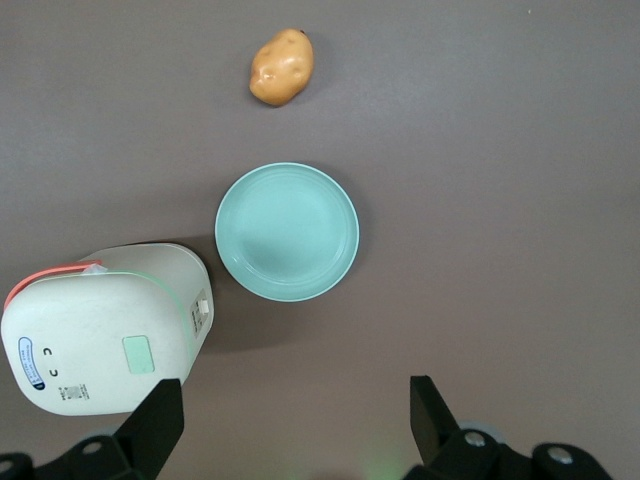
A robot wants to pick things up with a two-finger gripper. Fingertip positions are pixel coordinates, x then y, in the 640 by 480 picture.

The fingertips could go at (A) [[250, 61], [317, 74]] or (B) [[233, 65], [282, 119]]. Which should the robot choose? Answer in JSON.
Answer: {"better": "A", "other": "slips"}

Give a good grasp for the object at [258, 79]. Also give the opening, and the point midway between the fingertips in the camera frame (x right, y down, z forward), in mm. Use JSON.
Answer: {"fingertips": [[257, 43], [307, 96]], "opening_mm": 87, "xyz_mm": [-52, -215, 483]}

